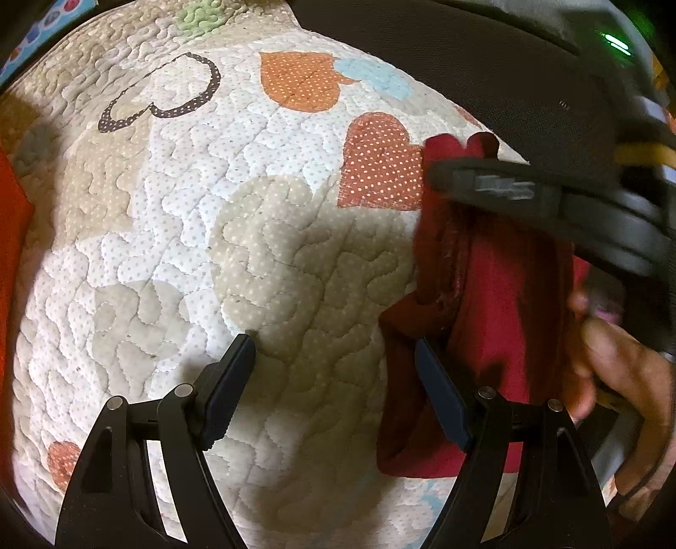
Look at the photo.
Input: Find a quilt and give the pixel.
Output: (253, 236)
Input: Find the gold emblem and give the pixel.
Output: I can't tell, because I don't see any gold emblem.
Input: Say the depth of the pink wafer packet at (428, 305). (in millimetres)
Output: There isn't a pink wafer packet in this view.
